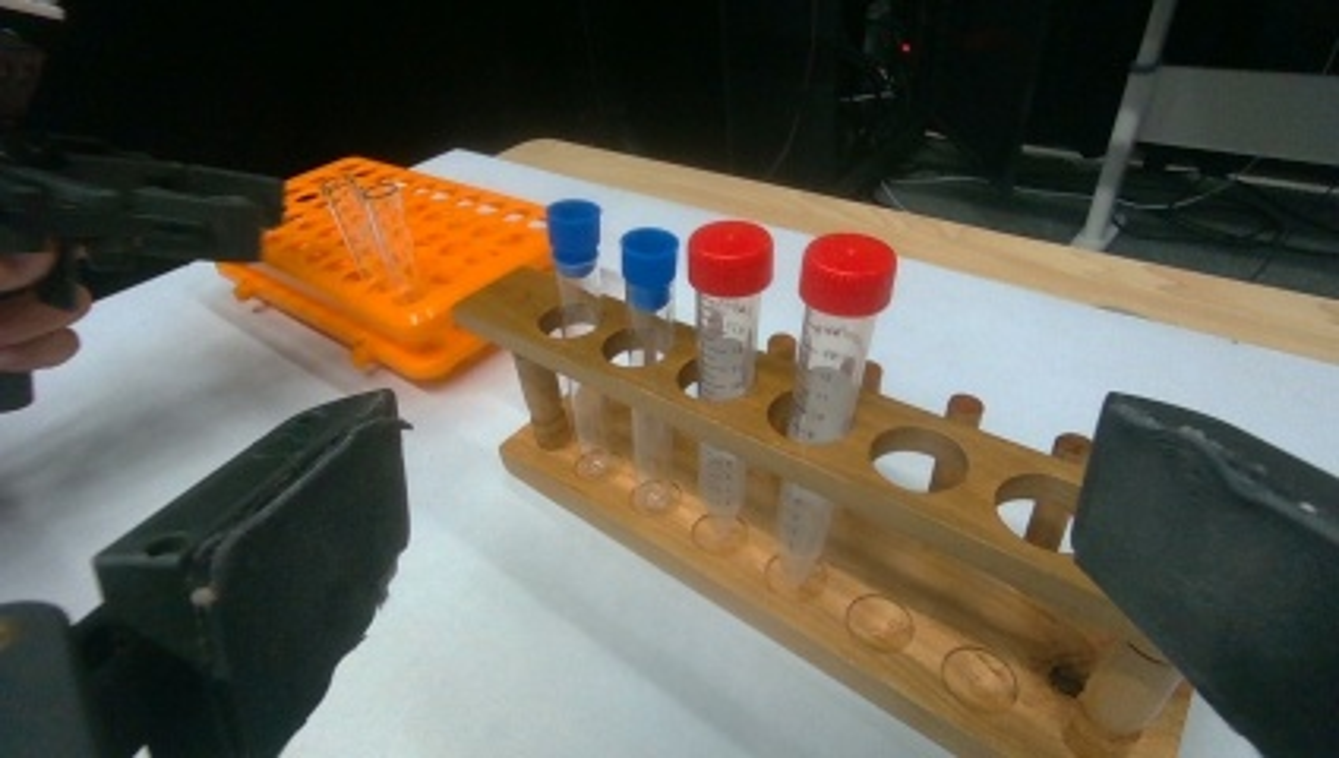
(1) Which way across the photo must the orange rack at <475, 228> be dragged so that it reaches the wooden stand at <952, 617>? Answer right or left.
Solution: right
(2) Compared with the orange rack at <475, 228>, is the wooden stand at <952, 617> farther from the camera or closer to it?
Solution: closer
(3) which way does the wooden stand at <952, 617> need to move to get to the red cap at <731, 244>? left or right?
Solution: left
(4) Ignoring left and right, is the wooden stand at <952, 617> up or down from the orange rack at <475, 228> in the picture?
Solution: down
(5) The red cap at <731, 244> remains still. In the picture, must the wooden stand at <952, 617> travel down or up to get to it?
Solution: up
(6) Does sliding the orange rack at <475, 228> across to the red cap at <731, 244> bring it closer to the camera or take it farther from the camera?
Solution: closer
